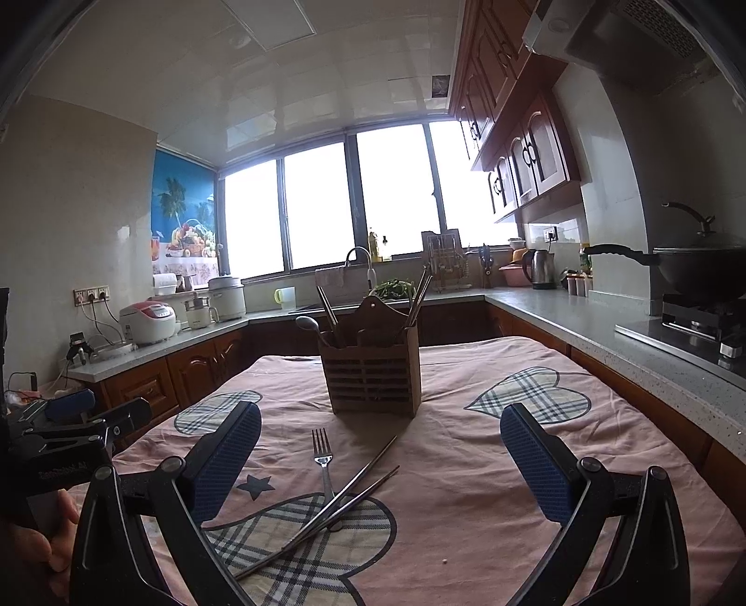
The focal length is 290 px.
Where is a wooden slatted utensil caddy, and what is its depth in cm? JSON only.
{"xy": [371, 375], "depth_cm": 43.4}
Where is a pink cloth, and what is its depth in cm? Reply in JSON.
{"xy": [457, 529], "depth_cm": 19.4}
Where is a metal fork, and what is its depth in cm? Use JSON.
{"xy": [322, 451], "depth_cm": 35.1}
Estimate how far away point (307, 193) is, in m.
2.295
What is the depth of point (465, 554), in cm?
16.5
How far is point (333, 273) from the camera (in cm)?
212.9
